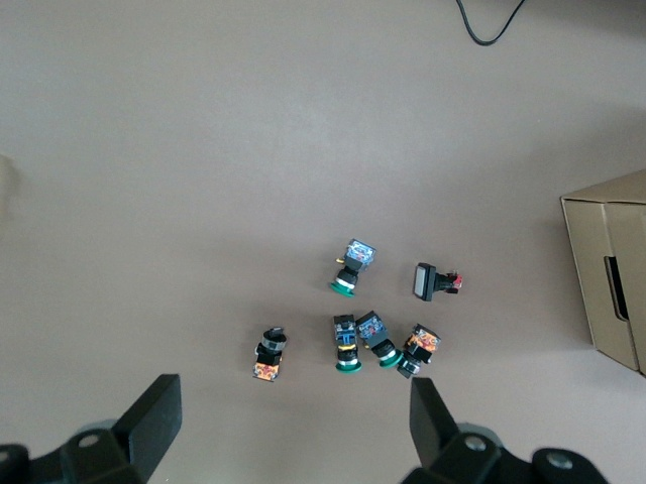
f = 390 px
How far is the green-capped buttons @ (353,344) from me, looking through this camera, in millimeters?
557 millimeters

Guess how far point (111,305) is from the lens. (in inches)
22.8 inches

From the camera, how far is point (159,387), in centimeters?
13.6 centimeters

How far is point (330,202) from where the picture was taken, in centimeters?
56.3 centimeters

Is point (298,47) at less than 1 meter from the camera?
yes

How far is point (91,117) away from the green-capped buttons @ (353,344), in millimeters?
489 millimeters

